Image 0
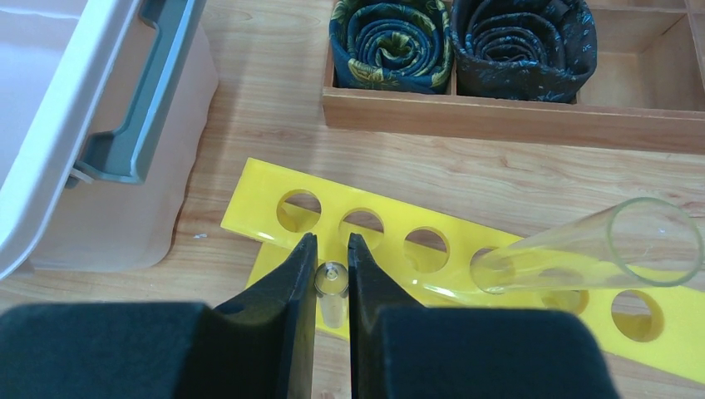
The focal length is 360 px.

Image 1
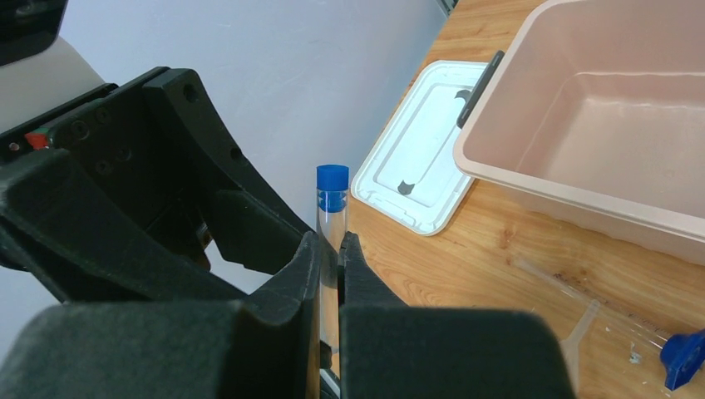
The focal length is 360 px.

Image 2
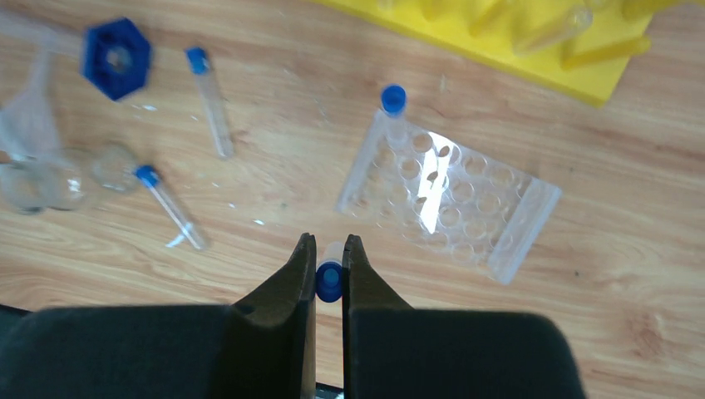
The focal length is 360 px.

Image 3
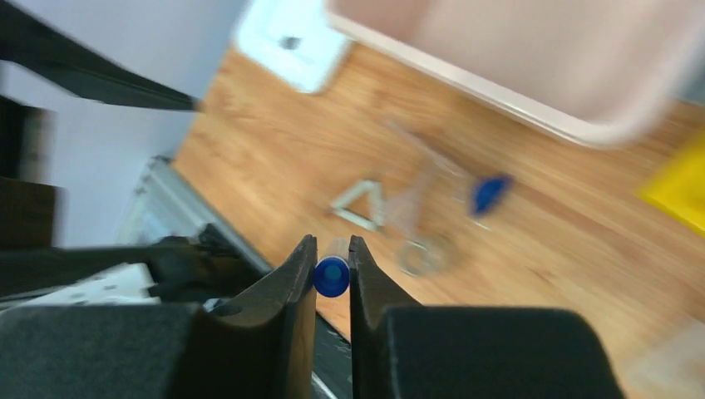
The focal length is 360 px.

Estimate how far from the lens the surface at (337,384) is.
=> about 45.2 cm
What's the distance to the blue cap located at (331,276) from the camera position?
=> about 11.7 cm
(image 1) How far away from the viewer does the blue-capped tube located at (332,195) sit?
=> about 13.6 cm
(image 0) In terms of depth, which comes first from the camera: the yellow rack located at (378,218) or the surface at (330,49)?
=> the yellow rack located at (378,218)
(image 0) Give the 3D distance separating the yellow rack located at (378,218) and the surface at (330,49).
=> about 13.6 cm
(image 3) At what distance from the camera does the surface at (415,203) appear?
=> about 43.0 cm
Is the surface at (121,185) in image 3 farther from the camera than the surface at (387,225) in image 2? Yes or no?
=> yes
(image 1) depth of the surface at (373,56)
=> about 70.2 cm
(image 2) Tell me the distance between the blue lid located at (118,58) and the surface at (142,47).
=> about 2.2 cm
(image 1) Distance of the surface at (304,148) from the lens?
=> about 67.3 cm
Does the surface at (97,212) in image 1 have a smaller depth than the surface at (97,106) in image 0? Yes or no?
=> yes
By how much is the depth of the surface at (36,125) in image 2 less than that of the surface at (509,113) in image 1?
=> 11.2 cm
